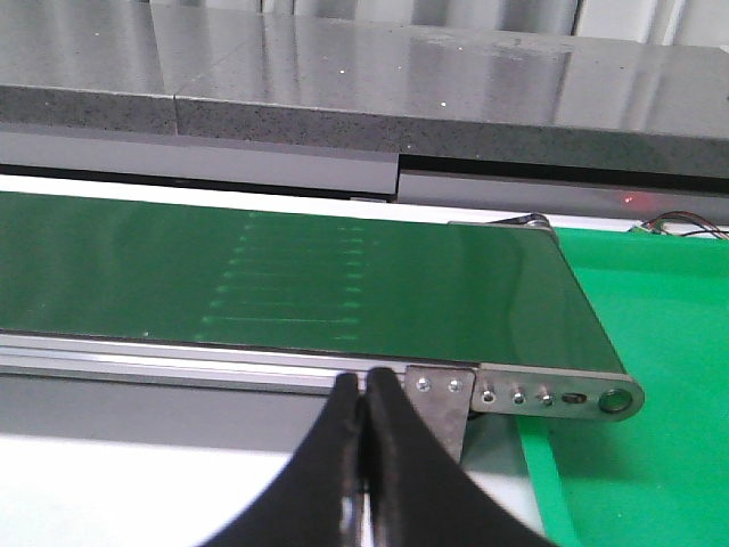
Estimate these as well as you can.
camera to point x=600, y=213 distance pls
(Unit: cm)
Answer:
59.9 centimetres.
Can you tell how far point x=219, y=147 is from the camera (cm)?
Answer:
57.2 centimetres from the camera.
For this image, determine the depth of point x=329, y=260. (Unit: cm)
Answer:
Point x=329, y=260 sits about 34.9 centimetres away.
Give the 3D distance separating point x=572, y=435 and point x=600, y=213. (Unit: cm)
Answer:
33.9 centimetres or so.
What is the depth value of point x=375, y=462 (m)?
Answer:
Point x=375, y=462 sits about 0.087 metres away.
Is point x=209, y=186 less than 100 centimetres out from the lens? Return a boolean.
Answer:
true
